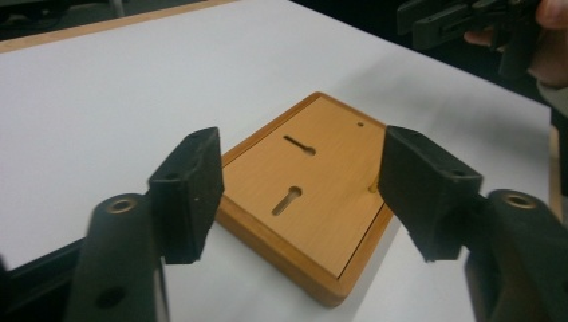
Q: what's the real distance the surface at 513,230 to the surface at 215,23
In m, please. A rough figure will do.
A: Around 0.47 m.
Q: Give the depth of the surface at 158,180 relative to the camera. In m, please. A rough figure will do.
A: Around 0.07 m.
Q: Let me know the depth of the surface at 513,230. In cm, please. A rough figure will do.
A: Around 6 cm.
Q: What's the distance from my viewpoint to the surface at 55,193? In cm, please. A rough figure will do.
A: Around 19 cm.
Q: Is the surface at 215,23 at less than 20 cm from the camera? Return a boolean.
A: False
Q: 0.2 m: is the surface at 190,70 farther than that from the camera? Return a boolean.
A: True
